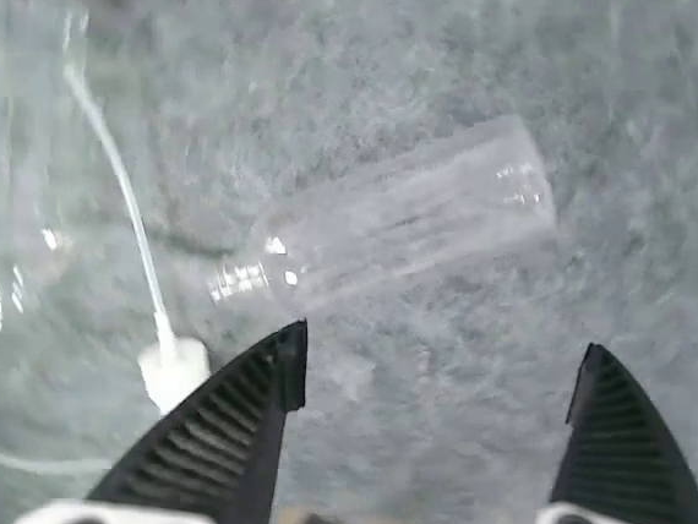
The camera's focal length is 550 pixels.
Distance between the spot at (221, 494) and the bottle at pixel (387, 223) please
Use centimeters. 12.9 cm
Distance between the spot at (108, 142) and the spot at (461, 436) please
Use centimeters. 17.5 cm
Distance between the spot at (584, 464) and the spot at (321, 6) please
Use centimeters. 15.1 cm
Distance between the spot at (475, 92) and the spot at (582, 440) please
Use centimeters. 12.4 cm
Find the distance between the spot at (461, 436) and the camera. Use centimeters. 22.7 cm
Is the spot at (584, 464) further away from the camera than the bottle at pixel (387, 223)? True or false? false
